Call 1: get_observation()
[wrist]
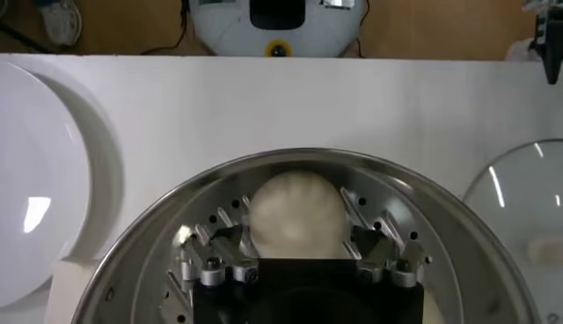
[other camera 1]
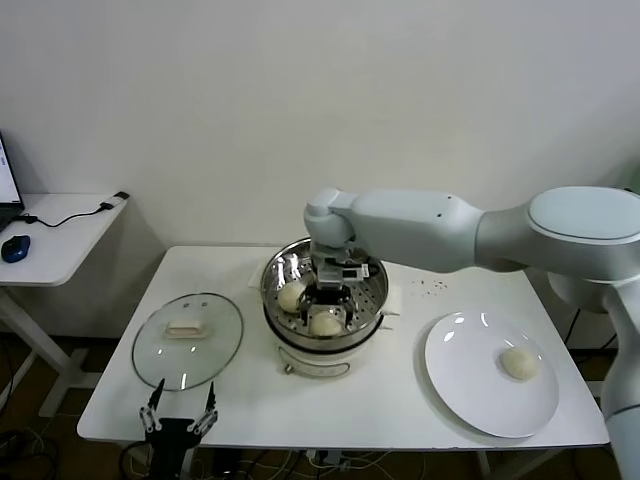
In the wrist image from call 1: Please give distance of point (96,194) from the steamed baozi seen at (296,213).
approx. 12.0 inches
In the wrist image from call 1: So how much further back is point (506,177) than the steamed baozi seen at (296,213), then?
approx. 7.0 inches
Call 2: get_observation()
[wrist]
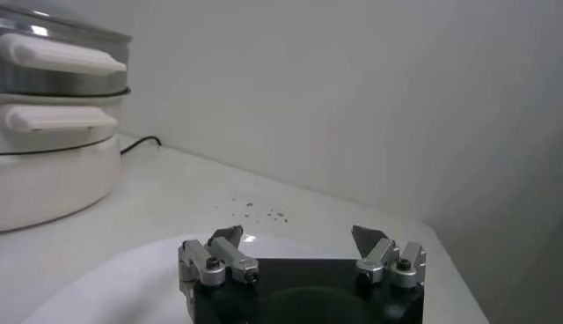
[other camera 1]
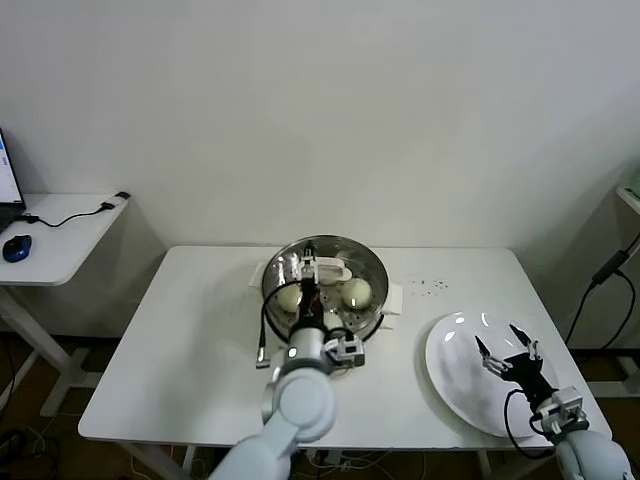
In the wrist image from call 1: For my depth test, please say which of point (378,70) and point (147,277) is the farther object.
point (378,70)
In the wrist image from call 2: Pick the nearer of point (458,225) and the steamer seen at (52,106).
the steamer seen at (52,106)
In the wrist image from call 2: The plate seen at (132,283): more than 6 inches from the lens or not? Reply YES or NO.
YES
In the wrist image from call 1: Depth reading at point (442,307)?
approx. 9.6 inches
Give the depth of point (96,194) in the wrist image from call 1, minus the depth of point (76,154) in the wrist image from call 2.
2.4 inches
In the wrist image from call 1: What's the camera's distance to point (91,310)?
approx. 7.0 inches
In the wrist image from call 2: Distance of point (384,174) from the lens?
approx. 23.2 inches
